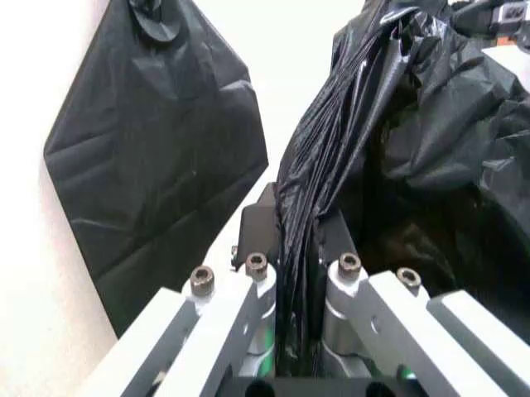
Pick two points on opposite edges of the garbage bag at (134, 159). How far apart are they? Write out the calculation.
Real size ~ 29.5 cm
Edges: (57, 191), (257, 110)
Size in the image = sqrt((257 - 57)**2 + (191 - 110)**2) = 216 px
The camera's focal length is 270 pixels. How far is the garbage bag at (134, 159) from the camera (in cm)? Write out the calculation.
Depth = focal length * real size / size in the image = 270 * 29.5 / 216 = 36.9 cm
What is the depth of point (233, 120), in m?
0.43
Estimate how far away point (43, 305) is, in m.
0.31
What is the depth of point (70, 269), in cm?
32.0
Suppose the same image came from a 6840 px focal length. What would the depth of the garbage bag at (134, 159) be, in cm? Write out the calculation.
Depth = focal length * real size / size in the image = 6840 * 29.5 / 216 = 934.2 cm
